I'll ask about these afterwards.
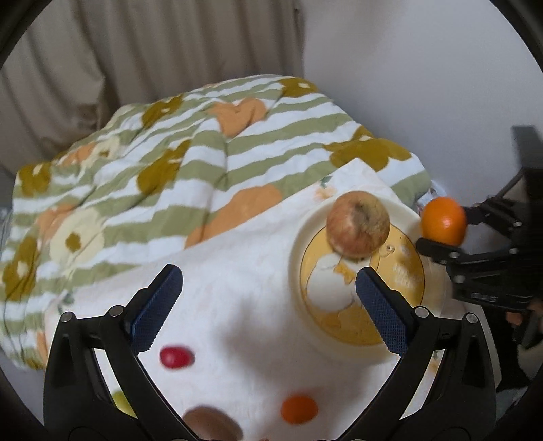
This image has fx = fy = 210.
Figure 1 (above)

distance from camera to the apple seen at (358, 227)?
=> roughly 18 cm
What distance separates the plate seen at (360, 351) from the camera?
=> roughly 16 cm
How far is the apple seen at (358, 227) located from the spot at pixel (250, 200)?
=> roughly 31 cm
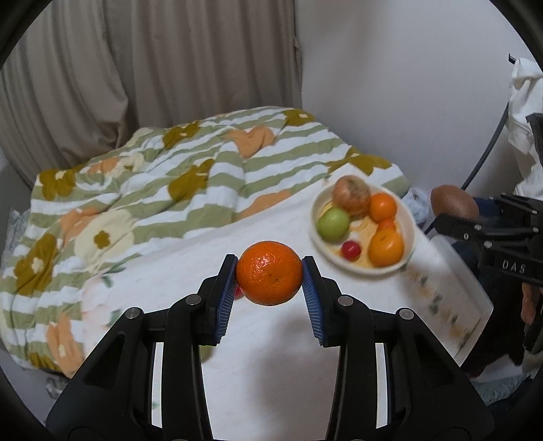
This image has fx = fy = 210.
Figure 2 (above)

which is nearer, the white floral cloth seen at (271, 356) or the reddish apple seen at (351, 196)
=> the white floral cloth
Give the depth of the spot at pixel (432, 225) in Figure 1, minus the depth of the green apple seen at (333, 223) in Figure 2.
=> -15 cm
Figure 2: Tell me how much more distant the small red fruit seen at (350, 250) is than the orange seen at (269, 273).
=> roughly 19 cm
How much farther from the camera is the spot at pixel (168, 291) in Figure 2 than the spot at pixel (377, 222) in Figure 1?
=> 9 cm
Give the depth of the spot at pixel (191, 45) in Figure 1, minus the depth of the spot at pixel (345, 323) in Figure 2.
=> 75 cm
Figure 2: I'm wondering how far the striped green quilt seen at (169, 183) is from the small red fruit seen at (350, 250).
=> roughly 65 cm
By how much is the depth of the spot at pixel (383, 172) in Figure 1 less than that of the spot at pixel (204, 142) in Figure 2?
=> 50 cm
